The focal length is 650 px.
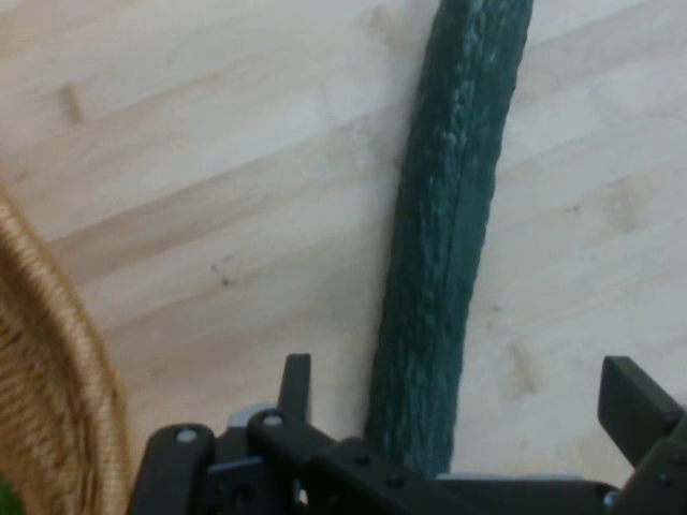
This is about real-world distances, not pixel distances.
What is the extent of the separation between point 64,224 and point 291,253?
0.345 feet

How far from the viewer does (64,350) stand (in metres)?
0.226

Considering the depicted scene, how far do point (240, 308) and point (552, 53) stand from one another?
0.604 feet

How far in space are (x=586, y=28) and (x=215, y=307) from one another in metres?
0.213

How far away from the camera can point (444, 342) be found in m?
0.254

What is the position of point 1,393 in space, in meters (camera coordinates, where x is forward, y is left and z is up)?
(0.286, 0.149, -0.060)

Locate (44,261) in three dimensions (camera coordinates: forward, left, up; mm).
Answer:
(234, 107, -2)

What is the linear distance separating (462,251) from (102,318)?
162mm

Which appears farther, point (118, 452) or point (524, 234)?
point (524, 234)

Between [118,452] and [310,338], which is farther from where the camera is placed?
[310,338]

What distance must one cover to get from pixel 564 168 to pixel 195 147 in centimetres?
16.8

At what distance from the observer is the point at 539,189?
0.292 meters

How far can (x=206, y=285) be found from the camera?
0.294m

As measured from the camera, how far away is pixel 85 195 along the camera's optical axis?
0.302 metres

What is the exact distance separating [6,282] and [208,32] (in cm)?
14.6

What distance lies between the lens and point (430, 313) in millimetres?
254

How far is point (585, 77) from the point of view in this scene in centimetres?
29.8

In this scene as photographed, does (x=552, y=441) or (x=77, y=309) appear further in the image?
(x=552, y=441)

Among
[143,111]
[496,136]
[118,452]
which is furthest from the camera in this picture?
[143,111]

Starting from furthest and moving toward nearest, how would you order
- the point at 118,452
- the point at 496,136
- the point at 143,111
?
the point at 143,111
the point at 496,136
the point at 118,452

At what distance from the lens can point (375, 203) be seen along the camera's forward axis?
0.296 m

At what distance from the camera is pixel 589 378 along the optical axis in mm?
280

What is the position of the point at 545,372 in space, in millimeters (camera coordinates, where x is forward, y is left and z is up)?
(281, -87, -50)
